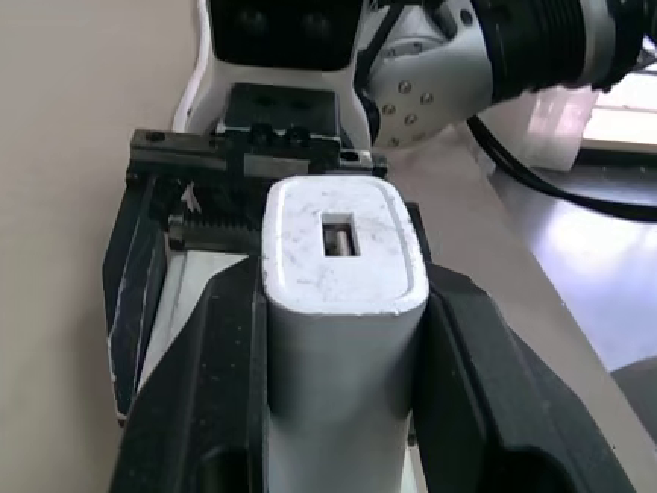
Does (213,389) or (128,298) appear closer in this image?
(213,389)

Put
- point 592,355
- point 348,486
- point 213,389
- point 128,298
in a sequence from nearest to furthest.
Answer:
point 213,389, point 348,486, point 128,298, point 592,355

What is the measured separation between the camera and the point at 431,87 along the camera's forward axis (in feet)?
0.850

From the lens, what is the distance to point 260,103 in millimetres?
173

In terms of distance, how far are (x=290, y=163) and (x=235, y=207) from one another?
0.087 ft

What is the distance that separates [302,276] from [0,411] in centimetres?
12.2

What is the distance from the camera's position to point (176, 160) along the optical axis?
17.1cm

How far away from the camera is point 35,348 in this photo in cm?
17.6

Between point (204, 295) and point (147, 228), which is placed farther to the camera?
point (147, 228)

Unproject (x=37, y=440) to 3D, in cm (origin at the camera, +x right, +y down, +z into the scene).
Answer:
(-7.7, 5.2, 15.2)

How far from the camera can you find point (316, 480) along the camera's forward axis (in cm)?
9.5

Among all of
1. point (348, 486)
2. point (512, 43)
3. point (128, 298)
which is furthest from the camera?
point (512, 43)

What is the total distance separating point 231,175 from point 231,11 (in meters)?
0.046

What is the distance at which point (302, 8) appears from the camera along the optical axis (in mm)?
150

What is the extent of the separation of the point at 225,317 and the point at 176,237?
0.104m

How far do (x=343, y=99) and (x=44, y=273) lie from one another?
120 millimetres

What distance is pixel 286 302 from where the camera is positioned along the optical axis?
7.7 cm

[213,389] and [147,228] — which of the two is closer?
[213,389]

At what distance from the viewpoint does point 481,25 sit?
253 millimetres

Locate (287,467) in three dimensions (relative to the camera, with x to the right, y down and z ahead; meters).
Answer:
(-0.006, 0.035, 0.094)

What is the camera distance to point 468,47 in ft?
0.830

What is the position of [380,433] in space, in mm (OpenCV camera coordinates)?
(8, 28, 90)

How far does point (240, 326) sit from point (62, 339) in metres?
0.129
